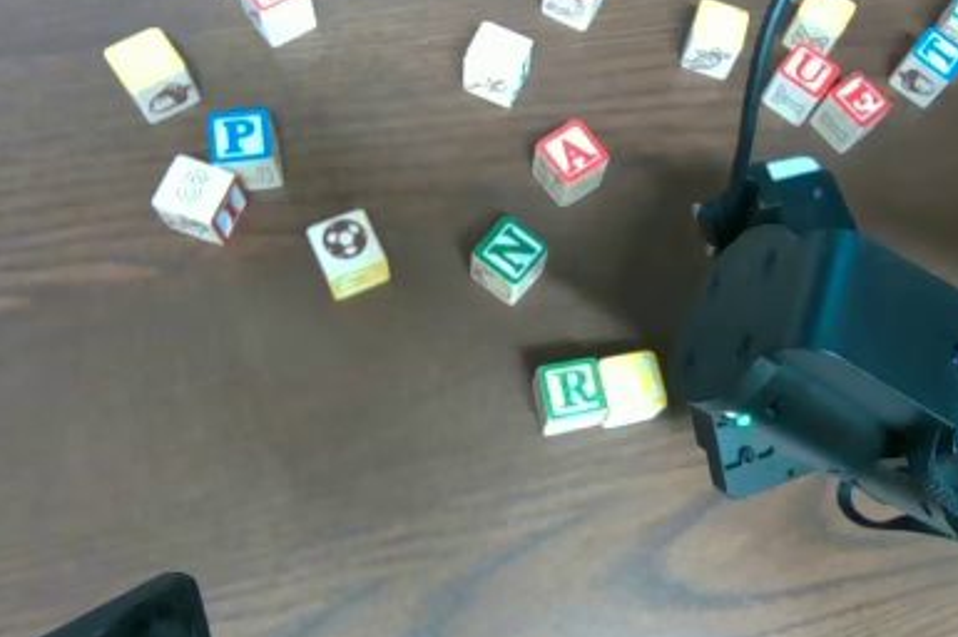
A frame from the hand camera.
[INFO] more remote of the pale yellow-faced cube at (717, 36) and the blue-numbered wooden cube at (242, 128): pale yellow-faced cube
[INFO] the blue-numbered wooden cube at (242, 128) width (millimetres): 32
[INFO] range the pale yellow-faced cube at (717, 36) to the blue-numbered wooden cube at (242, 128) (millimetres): 268
